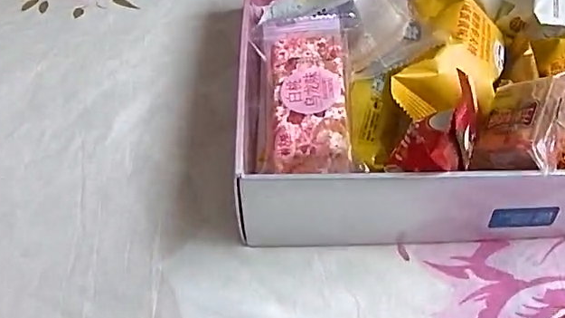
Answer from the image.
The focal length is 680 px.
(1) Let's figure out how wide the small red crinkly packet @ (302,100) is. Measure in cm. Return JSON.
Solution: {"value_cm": 4}
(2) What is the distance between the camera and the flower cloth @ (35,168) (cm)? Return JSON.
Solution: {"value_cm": 33}
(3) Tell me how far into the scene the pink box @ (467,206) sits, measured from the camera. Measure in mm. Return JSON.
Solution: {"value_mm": 283}
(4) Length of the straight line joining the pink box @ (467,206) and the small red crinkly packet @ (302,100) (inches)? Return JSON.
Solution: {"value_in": 3}
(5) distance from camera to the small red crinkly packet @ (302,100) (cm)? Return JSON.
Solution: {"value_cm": 30}
